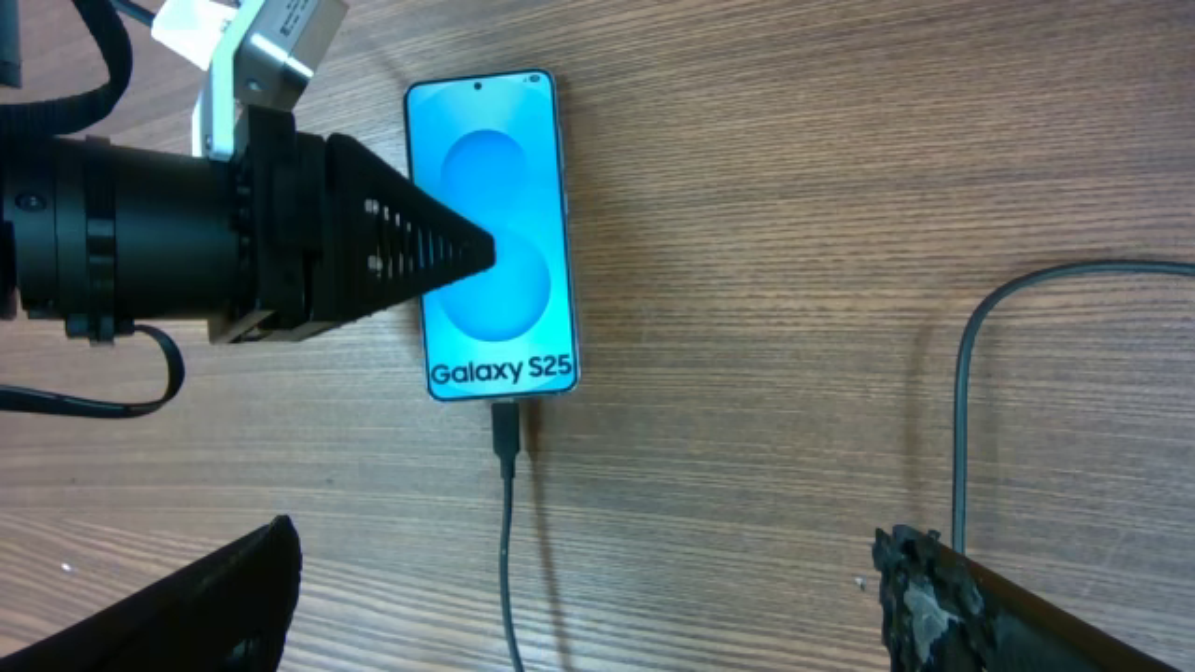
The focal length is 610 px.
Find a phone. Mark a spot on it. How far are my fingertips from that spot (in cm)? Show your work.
Where the fingertips would meet: pixel (590, 557), depth ≈ 9.5 cm
Phone: pixel (482, 122), depth ≈ 26.7 cm
Ahead = object depth - fingertip depth = 26.7 - 9.5 = 17.2 cm
Right of the fingertips ≈ -4.8 cm
Down from the fingertips ≈ -12.9 cm
Total distance = √(ahead² + right² + down²) = √(17.2² + (-4.8)² + (-12.9)²) = 22.0 cm
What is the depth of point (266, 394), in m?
0.343
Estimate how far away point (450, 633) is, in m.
0.303
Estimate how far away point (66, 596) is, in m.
0.409
